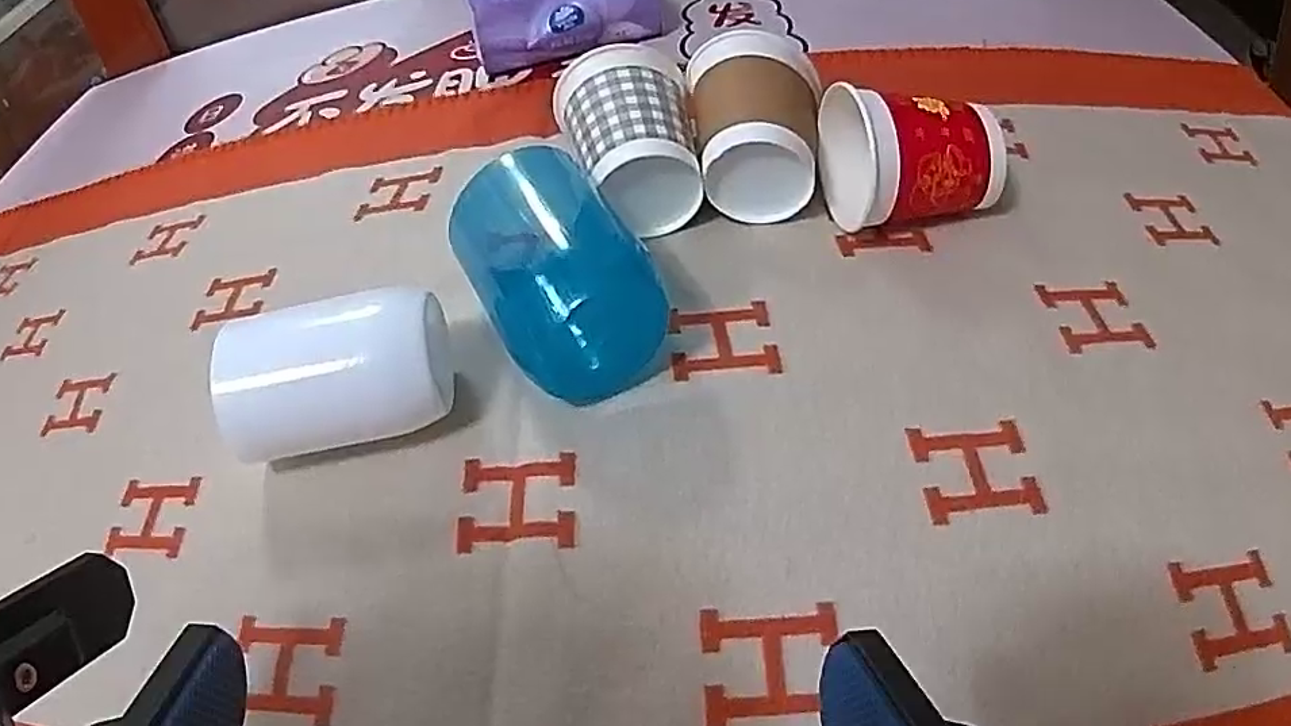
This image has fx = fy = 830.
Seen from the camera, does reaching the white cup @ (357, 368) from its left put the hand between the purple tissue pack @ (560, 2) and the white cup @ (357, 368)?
no
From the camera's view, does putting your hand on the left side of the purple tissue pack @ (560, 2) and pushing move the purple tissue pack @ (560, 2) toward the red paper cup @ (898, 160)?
yes
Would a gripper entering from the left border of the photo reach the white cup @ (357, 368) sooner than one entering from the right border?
yes
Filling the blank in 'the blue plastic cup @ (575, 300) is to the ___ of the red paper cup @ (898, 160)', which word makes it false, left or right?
right
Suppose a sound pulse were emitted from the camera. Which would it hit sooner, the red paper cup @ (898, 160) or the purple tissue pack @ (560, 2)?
the red paper cup
